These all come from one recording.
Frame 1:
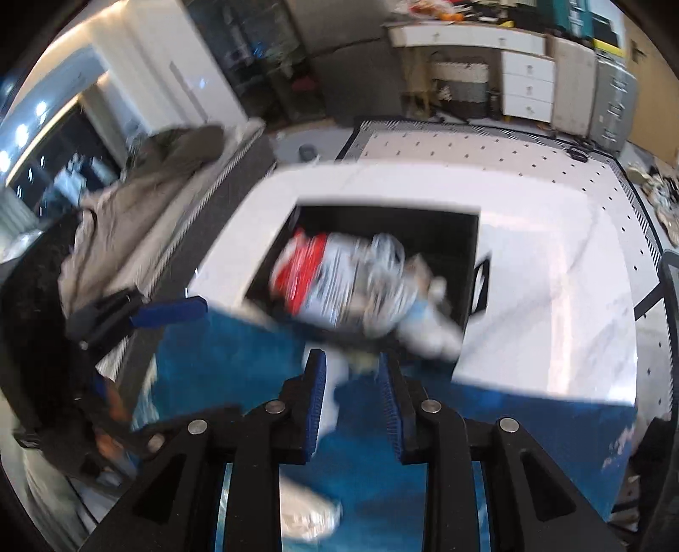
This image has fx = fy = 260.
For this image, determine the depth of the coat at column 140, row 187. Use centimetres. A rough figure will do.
65
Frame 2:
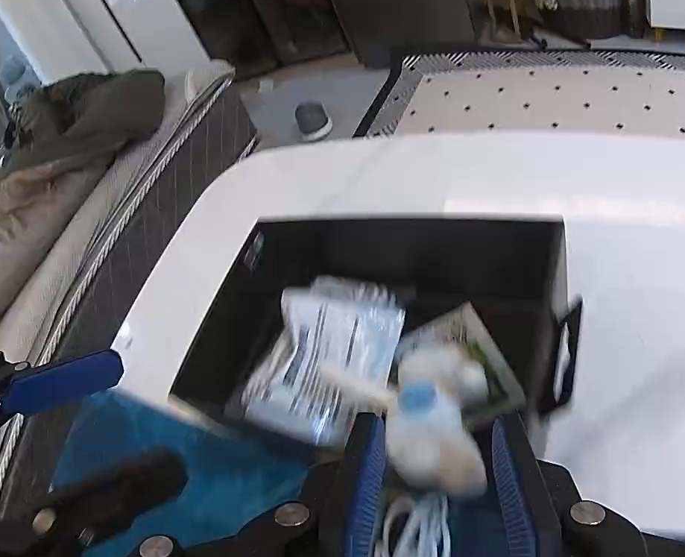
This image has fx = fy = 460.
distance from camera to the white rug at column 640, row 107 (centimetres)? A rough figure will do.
104
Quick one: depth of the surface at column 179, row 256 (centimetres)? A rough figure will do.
40
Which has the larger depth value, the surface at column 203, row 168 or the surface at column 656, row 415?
surface at column 203, row 168
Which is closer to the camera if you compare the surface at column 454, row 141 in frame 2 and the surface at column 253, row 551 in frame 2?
surface at column 253, row 551 in frame 2
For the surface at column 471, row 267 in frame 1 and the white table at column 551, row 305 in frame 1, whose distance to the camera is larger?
white table at column 551, row 305 in frame 1
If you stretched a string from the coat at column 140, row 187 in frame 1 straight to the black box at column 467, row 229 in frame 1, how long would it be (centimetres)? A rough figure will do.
102
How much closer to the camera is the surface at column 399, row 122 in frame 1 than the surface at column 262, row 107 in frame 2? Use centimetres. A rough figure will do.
48
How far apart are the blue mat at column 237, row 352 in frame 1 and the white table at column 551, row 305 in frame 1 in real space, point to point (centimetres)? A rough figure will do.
30
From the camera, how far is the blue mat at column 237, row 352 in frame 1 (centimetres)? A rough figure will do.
24
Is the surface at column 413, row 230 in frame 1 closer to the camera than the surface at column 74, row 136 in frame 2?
Yep.
